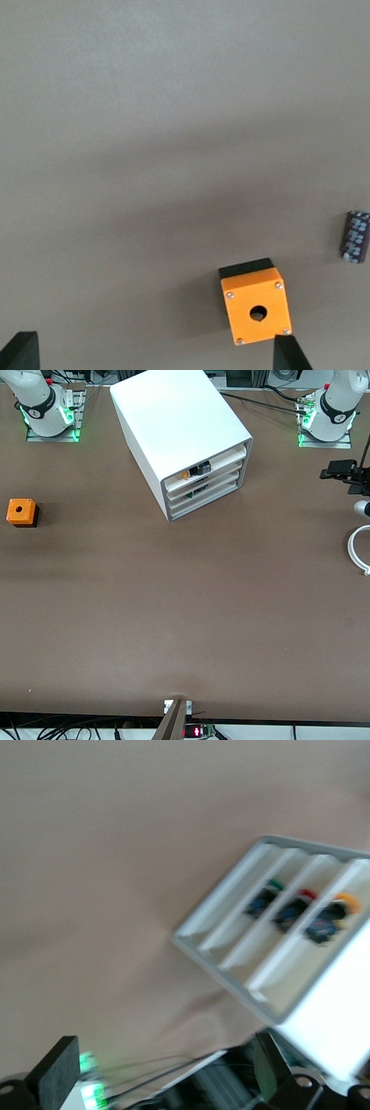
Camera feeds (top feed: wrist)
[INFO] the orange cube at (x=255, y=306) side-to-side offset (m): 0.100 right
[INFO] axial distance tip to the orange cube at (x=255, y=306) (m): 0.323
